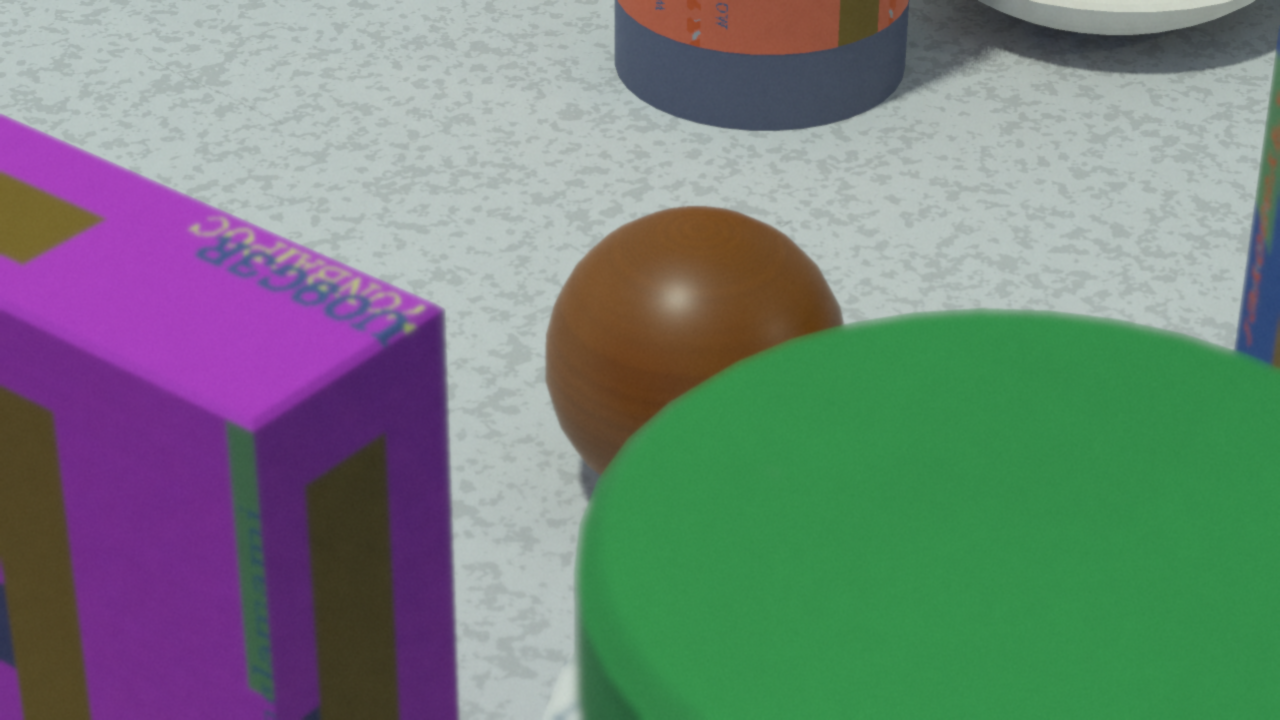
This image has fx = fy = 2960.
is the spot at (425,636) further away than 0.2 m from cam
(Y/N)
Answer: Y
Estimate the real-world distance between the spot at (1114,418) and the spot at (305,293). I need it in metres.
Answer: 0.114
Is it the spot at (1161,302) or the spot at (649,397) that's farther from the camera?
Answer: spot at (1161,302)
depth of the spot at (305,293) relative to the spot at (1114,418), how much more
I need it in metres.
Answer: 0.089
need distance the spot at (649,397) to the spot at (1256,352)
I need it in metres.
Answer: 0.096
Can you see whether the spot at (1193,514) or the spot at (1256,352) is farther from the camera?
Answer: spot at (1256,352)
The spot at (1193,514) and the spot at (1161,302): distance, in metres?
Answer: 0.267
